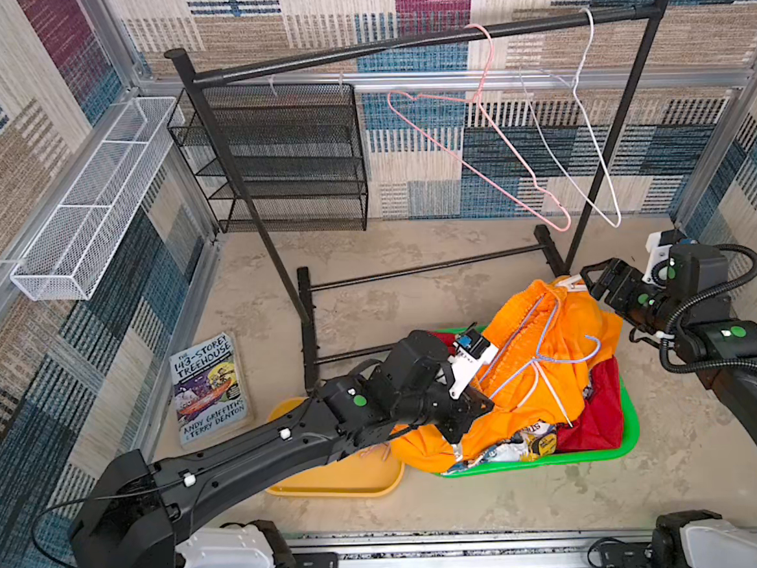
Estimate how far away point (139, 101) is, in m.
0.93
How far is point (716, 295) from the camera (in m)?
0.58
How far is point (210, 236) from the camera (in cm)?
125.3
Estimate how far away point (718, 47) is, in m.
0.93
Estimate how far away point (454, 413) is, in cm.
66.4
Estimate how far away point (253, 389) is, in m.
0.96
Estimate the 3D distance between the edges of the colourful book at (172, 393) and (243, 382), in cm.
14.0
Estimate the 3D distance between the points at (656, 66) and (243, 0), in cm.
77.5
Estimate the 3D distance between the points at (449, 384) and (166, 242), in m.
0.75
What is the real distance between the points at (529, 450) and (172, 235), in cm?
88.1
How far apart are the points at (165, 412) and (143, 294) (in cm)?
23.8
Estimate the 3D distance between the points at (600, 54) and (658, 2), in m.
0.30
